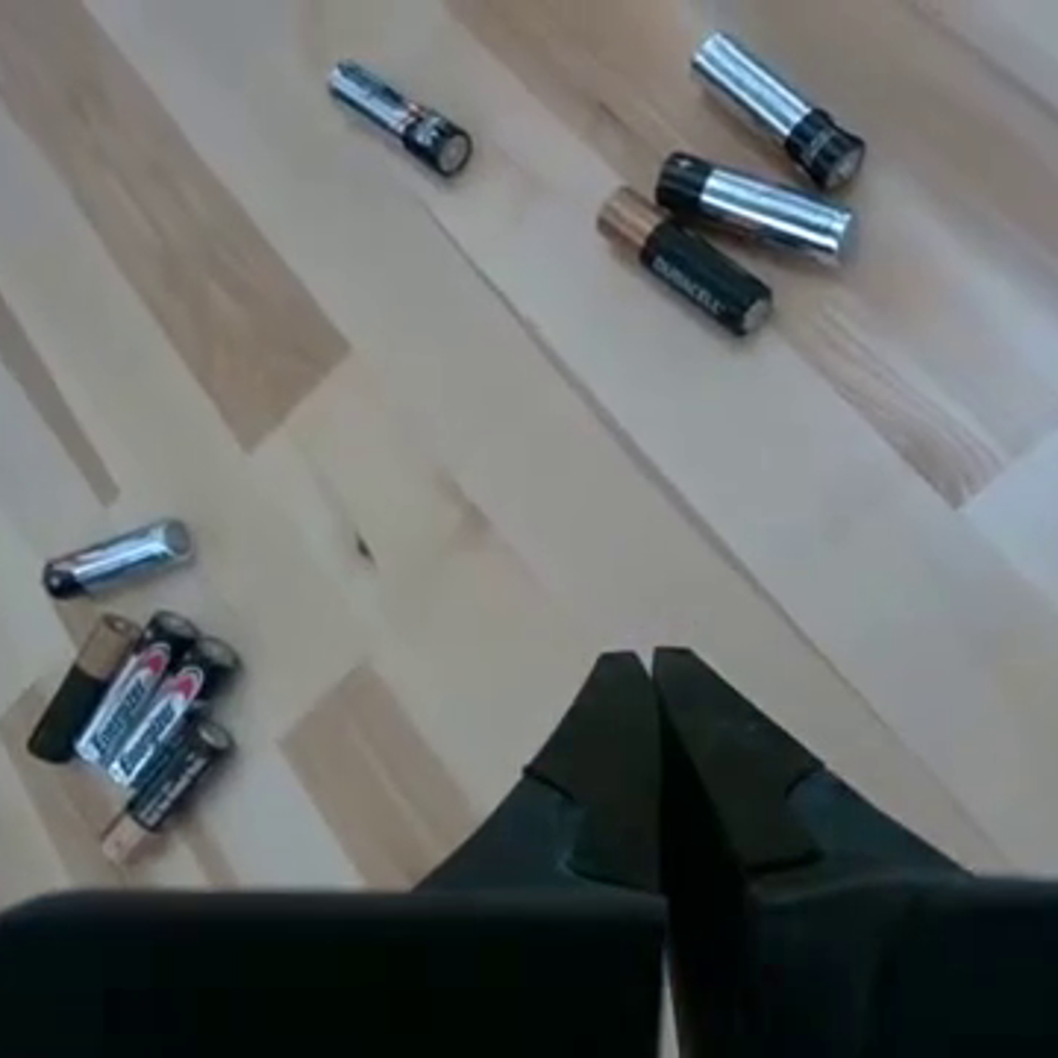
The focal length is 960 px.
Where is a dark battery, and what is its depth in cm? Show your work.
Location: (104, 650)
Opposite edges: (43, 760), (124, 617)
Apparent span = √((124 - 43)² + (760 - 617)²) = 164 px
Real span ≈ 5.1 cm
Distance from the camera = focal length × real span / apparent span = 960 × 5.1 / 164 = 29.9 cm
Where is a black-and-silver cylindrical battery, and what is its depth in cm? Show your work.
Location: (712, 192)
Opposite edges: (659, 177), (848, 240)
Apparent span = √((848 - 659)² + (240 - 177)²) = 199 px
Real span ≈ 5.0 cm
Distance from the camera = focal length × real span / apparent span = 960 × 5.0 / 199 = 24.1 cm
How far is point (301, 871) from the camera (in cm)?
26.8
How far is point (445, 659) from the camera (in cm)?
25.9
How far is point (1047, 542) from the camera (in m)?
0.208
